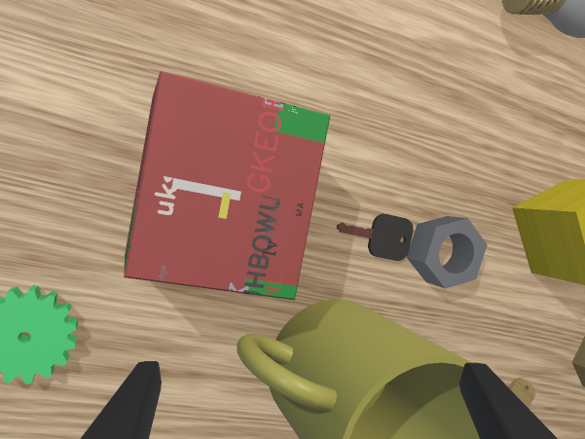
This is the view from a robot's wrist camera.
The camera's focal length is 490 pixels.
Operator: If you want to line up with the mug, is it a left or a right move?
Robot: right
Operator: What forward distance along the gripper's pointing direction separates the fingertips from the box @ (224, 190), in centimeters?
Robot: 10.1 cm
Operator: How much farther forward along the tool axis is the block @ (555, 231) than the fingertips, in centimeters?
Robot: 17.6 cm
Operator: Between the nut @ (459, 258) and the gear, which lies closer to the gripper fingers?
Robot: the gear
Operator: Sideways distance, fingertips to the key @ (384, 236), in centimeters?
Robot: 5.9 cm to the right
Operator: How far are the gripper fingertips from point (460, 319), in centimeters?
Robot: 23.8 cm
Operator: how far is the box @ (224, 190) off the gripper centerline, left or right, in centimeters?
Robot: 2.9 cm to the left
